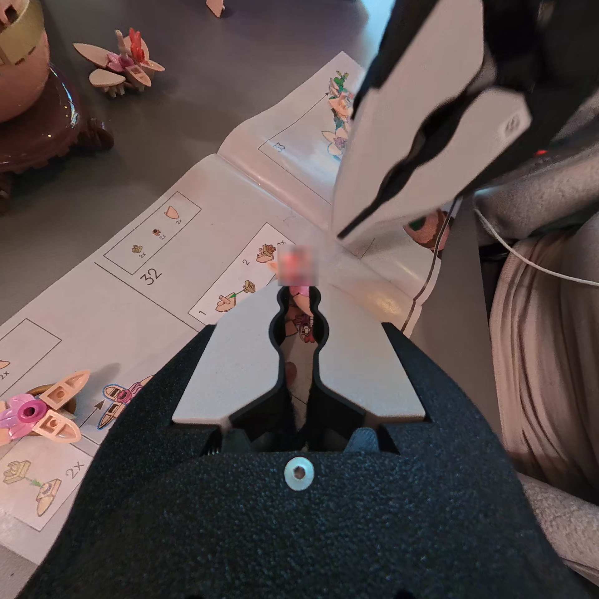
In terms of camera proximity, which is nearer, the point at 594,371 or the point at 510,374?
the point at 594,371

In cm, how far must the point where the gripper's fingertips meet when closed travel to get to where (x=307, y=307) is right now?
1.5

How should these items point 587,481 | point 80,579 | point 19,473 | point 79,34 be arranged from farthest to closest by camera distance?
1. point 587,481
2. point 79,34
3. point 19,473
4. point 80,579

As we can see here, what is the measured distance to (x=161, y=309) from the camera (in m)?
0.130

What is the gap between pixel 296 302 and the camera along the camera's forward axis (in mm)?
150

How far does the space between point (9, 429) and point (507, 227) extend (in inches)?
16.06

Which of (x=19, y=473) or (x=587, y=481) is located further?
(x=587, y=481)

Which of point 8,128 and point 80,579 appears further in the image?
point 8,128

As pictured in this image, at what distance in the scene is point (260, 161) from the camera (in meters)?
0.176

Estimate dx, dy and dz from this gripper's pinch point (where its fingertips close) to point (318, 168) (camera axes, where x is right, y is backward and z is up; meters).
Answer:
(0.014, -0.047, 0.091)

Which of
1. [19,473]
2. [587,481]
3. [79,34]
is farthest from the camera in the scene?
[587,481]

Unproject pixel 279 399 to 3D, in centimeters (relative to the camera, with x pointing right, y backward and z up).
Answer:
(-0.6, -7.1, -2.8)

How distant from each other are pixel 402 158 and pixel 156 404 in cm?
12.3

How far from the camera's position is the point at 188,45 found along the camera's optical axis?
0.625 ft

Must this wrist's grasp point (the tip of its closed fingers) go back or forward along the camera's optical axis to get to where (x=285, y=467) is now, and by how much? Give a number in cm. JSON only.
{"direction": "back", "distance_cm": 9.3}

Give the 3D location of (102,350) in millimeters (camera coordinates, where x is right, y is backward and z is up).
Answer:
(-92, -117, -24)

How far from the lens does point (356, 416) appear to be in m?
0.065

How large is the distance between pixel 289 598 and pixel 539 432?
272 mm

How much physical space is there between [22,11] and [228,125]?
10.6cm

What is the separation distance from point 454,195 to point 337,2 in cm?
32.0

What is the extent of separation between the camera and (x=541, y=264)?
242 mm

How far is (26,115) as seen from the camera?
0.113 m

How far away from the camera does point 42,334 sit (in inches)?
4.43

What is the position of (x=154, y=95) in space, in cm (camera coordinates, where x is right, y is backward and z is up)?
(-9.7, -16.8, 13.6)

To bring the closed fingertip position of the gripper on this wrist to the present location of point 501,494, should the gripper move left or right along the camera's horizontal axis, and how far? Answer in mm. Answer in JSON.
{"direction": "right", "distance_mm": 40}

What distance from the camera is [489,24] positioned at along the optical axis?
3.85 inches

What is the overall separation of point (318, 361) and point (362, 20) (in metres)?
0.387
